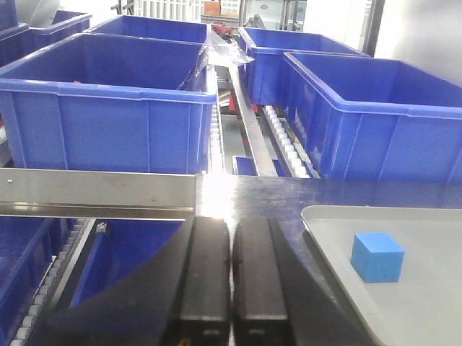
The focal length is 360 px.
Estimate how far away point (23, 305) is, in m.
0.969
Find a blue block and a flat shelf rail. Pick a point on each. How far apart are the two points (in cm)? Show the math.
Blue block: pixel (377, 256), depth: about 34.7 cm
Flat shelf rail: pixel (98, 194), depth: about 62.5 cm
Difference across the image: about 36.5 cm
Depth difference = 62.5 - 34.7 = 27.8 cm
Straight-line distance = sqrt(difference across the image^2 + depth difference^2) = sqrt(36.5^2 + 27.8^2) = 45.9 cm
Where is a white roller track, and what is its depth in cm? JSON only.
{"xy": [289, 148], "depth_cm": 79.7}
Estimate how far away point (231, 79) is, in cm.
120.1
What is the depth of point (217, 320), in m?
0.074
